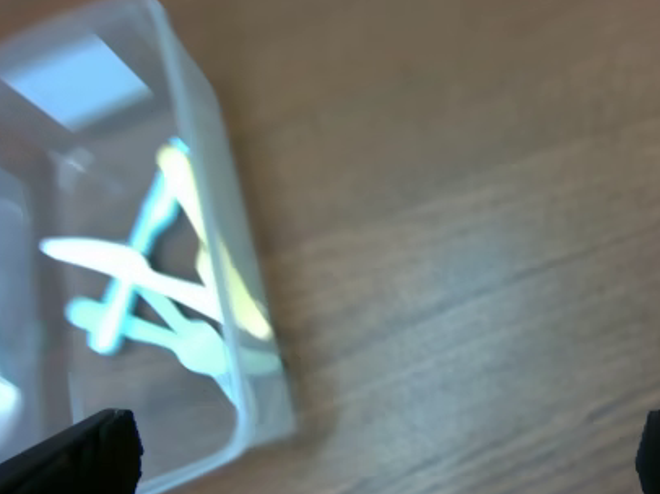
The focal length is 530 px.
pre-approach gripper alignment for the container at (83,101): 0.246 m left / 0.001 m up.
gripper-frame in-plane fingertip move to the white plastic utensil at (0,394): 0.287 m left / 0.193 m down.
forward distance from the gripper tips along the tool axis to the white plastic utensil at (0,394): 0.237 m.
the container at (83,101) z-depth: 0.429 m.
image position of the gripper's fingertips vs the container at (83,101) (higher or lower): Lower.
